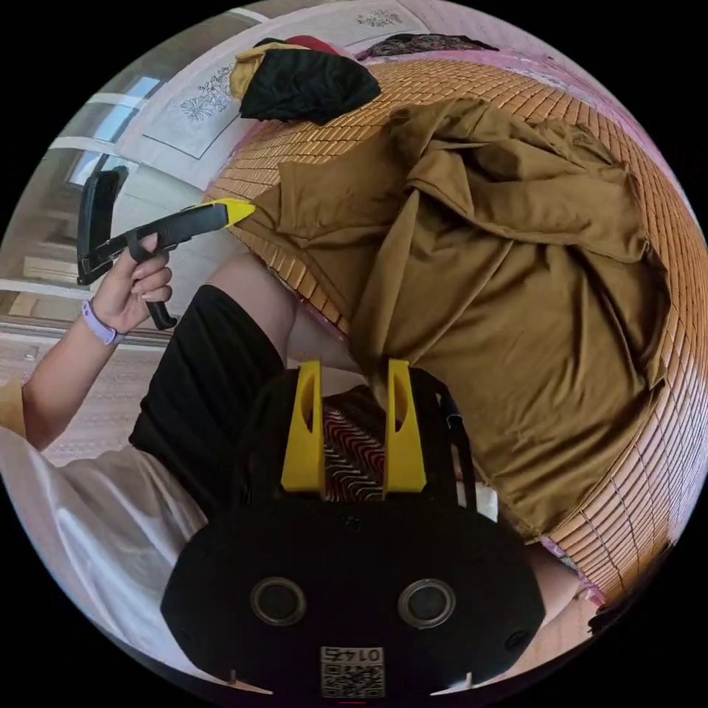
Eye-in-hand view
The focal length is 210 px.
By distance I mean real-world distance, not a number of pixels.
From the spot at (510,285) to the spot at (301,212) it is 0.187 metres.
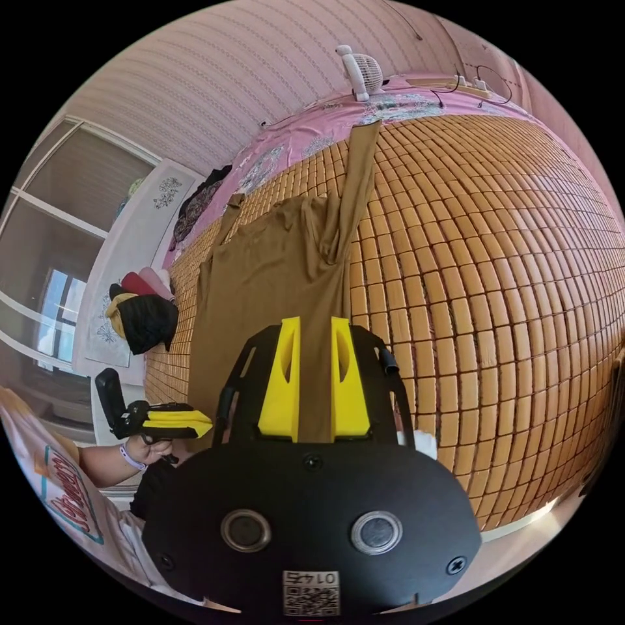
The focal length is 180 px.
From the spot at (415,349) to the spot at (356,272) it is 0.117 metres.
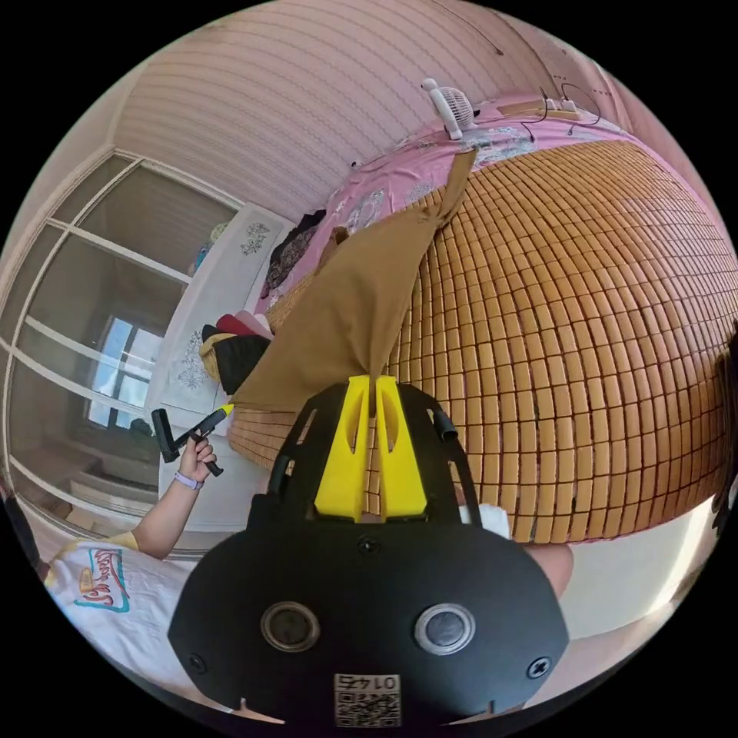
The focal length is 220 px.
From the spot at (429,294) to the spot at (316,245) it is 0.799 metres.
